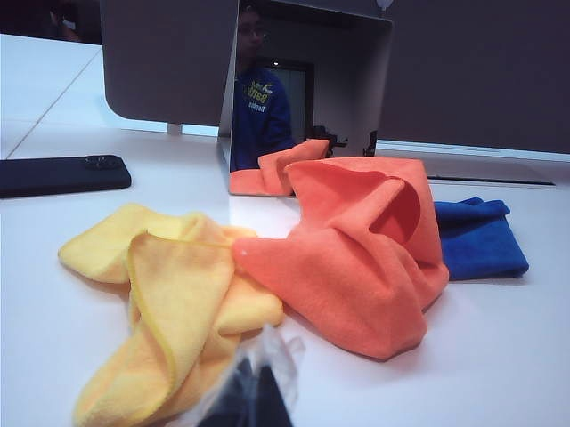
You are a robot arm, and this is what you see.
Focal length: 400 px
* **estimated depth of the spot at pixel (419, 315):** 31.0 centimeters.
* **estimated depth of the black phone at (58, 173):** 47.1 centimeters.
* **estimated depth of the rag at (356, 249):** 32.3 centimeters.
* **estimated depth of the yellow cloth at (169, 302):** 27.9 centimeters.
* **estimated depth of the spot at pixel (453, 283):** 42.4 centimeters.
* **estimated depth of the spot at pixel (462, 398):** 29.5 centimeters.
